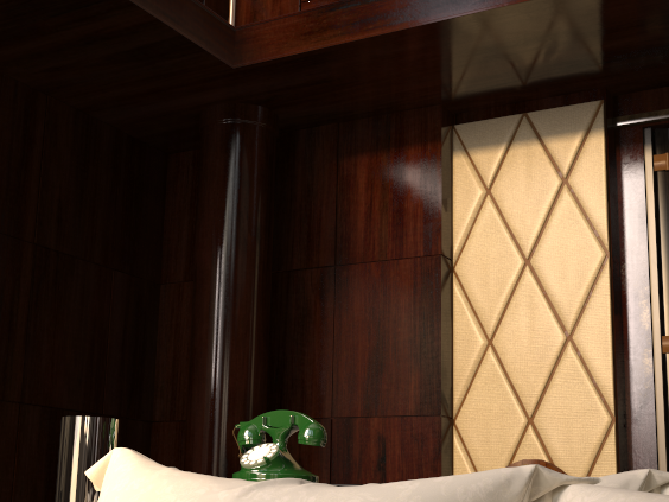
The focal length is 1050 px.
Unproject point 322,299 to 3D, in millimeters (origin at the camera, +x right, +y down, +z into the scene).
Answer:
(-51, 196, 4225)

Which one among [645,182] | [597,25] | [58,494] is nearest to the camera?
[58,494]

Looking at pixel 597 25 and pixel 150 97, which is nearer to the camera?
pixel 597 25

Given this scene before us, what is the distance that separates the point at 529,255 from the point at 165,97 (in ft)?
5.05

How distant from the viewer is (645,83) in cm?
395

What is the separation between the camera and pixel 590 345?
3.76m

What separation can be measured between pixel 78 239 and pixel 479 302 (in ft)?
5.29

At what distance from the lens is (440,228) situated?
4.04m

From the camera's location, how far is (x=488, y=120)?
4.15 m

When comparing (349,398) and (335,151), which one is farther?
(335,151)

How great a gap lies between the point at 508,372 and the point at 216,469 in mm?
1131

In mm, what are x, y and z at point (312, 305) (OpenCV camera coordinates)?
(-89, 221, 4243)

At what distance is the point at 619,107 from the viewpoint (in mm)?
4047

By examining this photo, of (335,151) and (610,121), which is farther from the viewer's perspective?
(335,151)

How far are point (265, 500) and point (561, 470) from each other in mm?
2861

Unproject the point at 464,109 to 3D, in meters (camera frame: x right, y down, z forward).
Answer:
(0.51, -0.56, 4.22)

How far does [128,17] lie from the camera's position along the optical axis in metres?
3.48

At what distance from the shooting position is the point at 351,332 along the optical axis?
4.12m

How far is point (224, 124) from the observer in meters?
4.18

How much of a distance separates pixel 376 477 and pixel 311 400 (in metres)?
0.42

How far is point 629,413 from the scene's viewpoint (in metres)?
3.77

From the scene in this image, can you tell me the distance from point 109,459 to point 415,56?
2790 mm

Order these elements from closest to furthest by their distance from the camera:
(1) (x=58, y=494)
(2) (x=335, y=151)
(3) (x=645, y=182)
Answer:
(1) (x=58, y=494) → (3) (x=645, y=182) → (2) (x=335, y=151)
